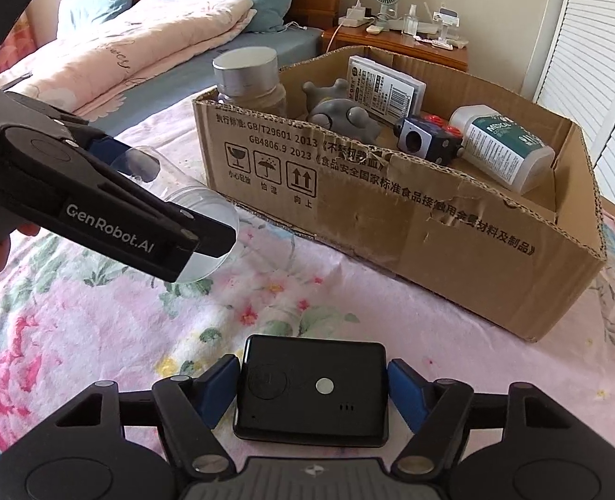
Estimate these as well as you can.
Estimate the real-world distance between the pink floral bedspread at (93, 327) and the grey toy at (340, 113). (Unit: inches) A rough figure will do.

About 9in.

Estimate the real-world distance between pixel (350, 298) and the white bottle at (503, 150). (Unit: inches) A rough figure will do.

About 7in.

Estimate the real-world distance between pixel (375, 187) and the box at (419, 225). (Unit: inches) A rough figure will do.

About 1in.

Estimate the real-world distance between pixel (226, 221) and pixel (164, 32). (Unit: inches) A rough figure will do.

About 33in.

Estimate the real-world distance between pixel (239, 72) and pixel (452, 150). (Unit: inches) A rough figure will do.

About 7in.

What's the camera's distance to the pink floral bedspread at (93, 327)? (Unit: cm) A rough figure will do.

17cm.

